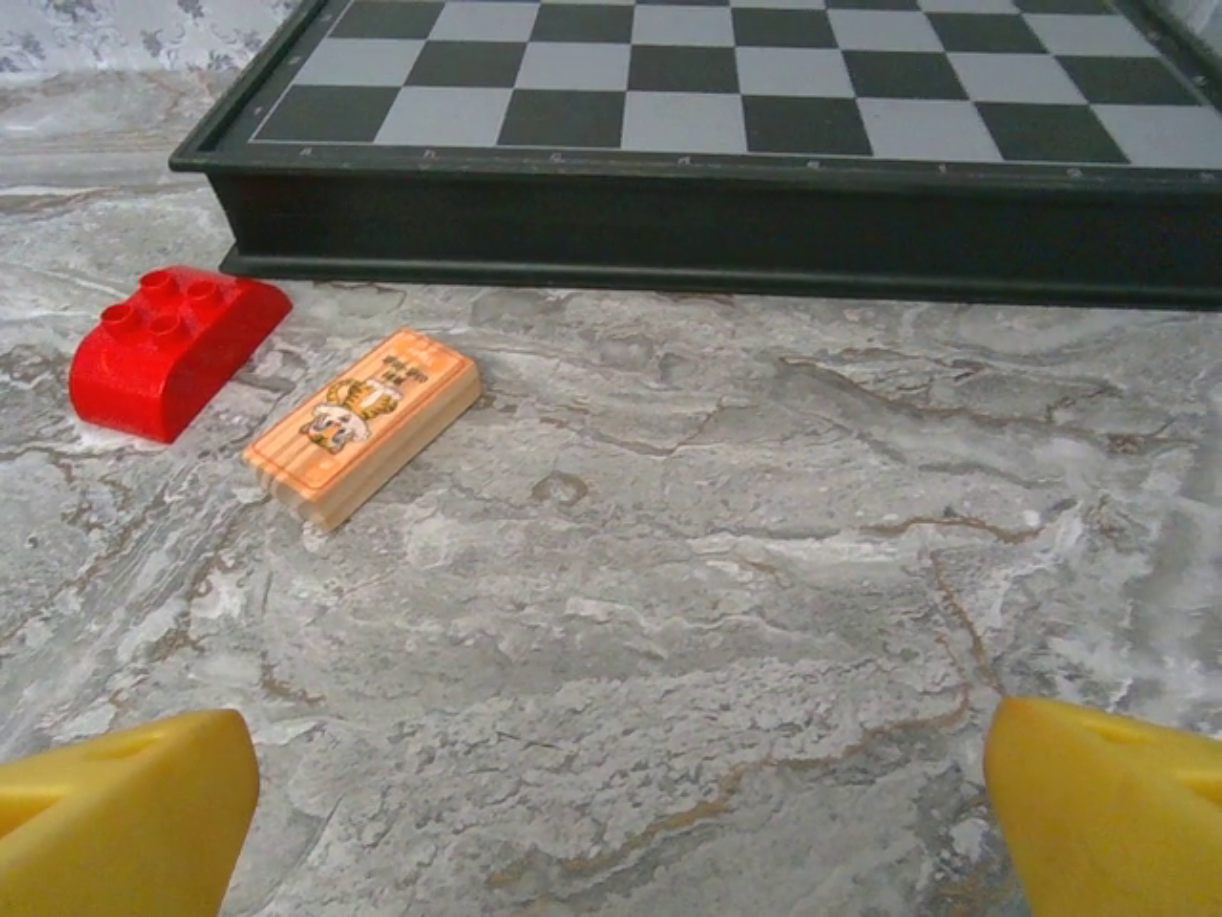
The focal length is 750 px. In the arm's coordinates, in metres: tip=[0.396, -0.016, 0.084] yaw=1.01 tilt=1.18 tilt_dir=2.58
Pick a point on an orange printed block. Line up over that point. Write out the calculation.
Orange printed block: at (325, 459)
Going straight down, the gripper lands at: (621, 874)
Error right in the picture ≈ -0.074 m
Error up in the picture ≈ 0.091 m
Picture right, in the arm's axes = (cos(yaw), sin(yaw)) = (cos(1.01), sin(1.01)) = (0.532, 0.847)
Picture up, in the arm's axes = (-sin(yaw), cos(yaw)) = (-0.847, 0.532)
Move = error right * picture right + error up * picture up = -0.074 * (0.532, 0.847) + 0.091 * (-0.847, 0.532) = (-0.116, -0.014) m
Target = tip + move = (0.396, -0.016) + (-0.116, -0.014) = (0.280, -0.030) m
Distance to move = sqrt((-0.116)^2 + (-0.014)^2) = 0.117 m
Lined up before moving (within 0.02 m)? 0.117 >= 0.02, so no
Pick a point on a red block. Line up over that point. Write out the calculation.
Red block: at (159, 354)
Going straight down, the gripper lands at: (621, 874)
Error right in the picture ≈ -0.128 m
Error up in the picture ≈ 0.124 m
Picture right, in the arm's axes = (cos(yaw), sin(yaw)) = (cos(1.01), sin(1.01)) = (0.532, 0.847)
Picture up, in the arm's axes = (-sin(yaw), cos(yaw)) = (-0.847, 0.532)
Move = error right * picture right + error up * picture up = -0.128 * (0.532, 0.847) + 0.124 * (-0.847, 0.532) = (-0.173, -0.042) m
Target = tip + move = (0.396, -0.016) + (-0.173, -0.042) = (0.223, -0.058) m
Distance to move = sqrt((-0.173)^2 + (-0.042)^2) = 0.178 m
Lined up before moving (within 0.02 m)? 0.178 >= 0.02, so no
